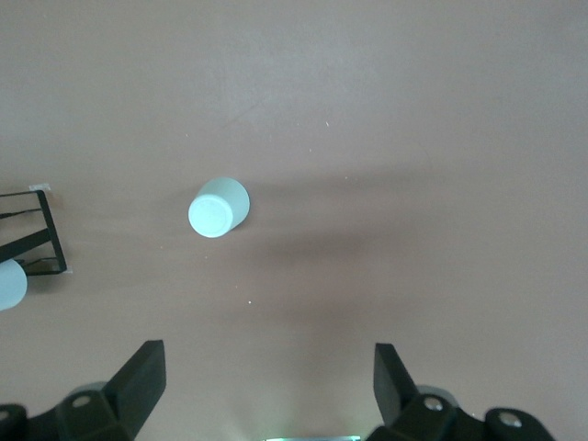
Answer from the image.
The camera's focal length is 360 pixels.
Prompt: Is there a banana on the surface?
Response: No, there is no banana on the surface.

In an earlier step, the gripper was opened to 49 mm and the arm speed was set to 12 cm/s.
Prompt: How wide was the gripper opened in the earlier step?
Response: The gripper was opened to 49 mm.

Prompt: What's the distance between the surface at x=446, y=48 and the rack located at x=37, y=241? (in cm) Spell it out.
Response: Sixty-three centimetres

Prompt: What depth does the camera see the surface at x=311, y=331 at? (in cm) Spell it out.
Response: Fifty-eight centimetres

Prompt: How far is the surface at x=516, y=141 located from the surface at x=292, y=231? (in cm) Spell it out.
Response: Thirty-four centimetres

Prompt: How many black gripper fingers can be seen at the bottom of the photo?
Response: Two black gripper fingers can be seen.

Prompt: What's the distance to the surface at x=394, y=332 from the camera position? (in cm) Spell it out.
Response: Fifty-eight centimetres

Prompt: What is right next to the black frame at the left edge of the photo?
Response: A rounded light blue object, partly out of view, is right next to the black frame.

